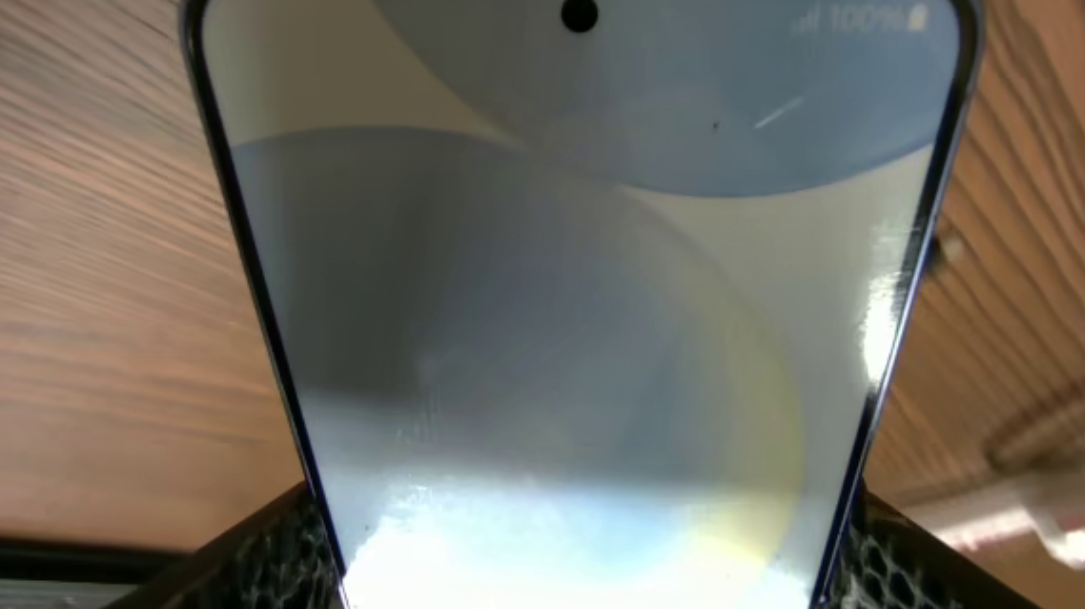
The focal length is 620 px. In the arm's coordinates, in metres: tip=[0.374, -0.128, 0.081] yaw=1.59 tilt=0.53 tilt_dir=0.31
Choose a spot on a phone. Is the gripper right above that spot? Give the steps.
Phone: at (583, 164)
Spot straight below the gripper: (589, 518)
Offset right in the picture ≈ 0.002 m
Offset up in the picture ≈ 0.054 m
Picture right, in the arm's axes = (cos(yaw), sin(yaw)) = (cos(1.59), sin(1.59)) = (-0.019, 1.000)
Picture up, in the arm's axes = (-sin(yaw), cos(yaw)) = (-1.000, -0.019)
Move = offset right × picture right + offset up × picture up = 0.002 × (-0.019, 1.000) + 0.054 × (-1.000, -0.019) = (-0.054, 0.001) m
Target = tip + move = (0.374, -0.128) + (-0.054, 0.001) = (0.320, -0.127) m
Length of the move = √((-0.054)² + 0.001²) = 0.054 m
Lined up (within 0.02 m)? 0.054 ≥ 0.02, so no
